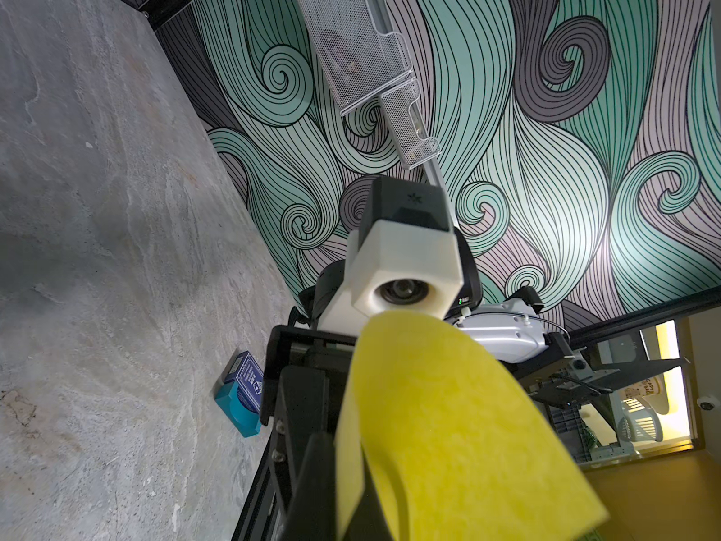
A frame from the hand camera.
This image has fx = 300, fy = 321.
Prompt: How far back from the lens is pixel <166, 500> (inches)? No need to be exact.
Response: Around 11in.

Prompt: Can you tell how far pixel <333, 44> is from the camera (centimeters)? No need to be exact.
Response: Around 56cm.

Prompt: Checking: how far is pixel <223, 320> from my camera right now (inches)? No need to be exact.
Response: Around 18in.

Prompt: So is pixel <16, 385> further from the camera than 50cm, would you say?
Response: No.

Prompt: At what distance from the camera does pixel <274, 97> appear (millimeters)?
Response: Around 665mm.

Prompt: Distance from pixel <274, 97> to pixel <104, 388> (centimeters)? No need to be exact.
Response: Around 61cm.

